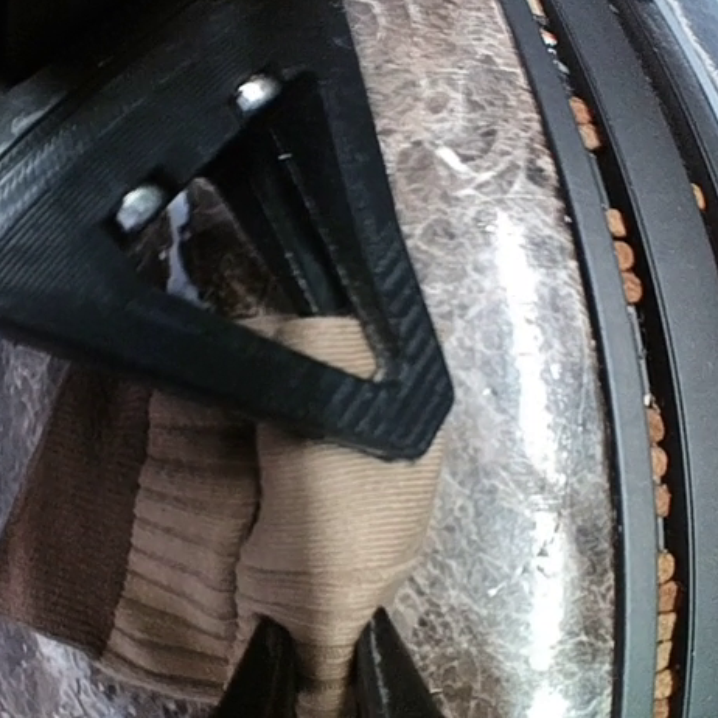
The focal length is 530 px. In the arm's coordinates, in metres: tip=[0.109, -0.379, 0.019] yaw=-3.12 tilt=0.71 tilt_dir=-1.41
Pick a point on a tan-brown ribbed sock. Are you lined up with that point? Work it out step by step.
Tan-brown ribbed sock: pixel (327, 501)
Where the gripper would land, going straight down: (325, 629)
Gap right in the image ≈ 0.003 m
Gap up in the image ≈ 0.026 m
Image right, in the arm's axes = (cos(yaw), sin(yaw)) = (cos(-3.12), sin(-3.12)) = (-1.000, -0.022)
Image up, in the arm's axes = (-sin(yaw), cos(yaw)) = (0.022, -1.000)
Move = gap right * image right + gap up * image up = 0.003 * (-1.000, -0.022) + 0.026 * (0.022, -1.000) = (-0.002, -0.026) m
Goal = tip + move = (0.109, -0.379) + (-0.002, -0.026) = (0.107, -0.405) m
Length of the move = sqrt((-0.002)^2 + (-0.026)^2) = 0.026 m
Lined up (within 0.02 m)? 0.026 >= 0.02, so no
